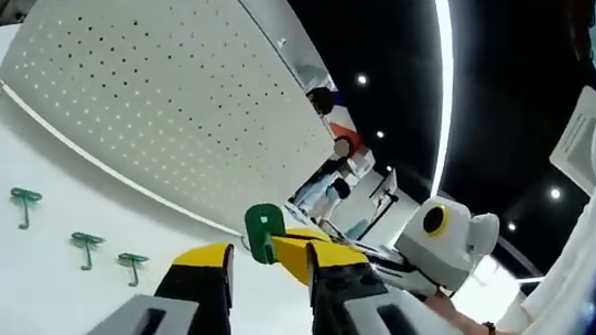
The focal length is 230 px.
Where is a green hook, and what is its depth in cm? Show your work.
Pixel: (262, 233)
Edge pixels: (246, 237), (286, 230)
Size in the image = √((286 − 246)² + (237 − 230)²) = 41 px
Physical size ≈ 2.6 cm
Depth = focal length × physical size / size in the image = 230 × 2.6 / 41 = 14.6 cm
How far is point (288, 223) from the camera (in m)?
1.200
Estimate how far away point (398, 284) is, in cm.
11.2
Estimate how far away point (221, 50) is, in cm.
36.2
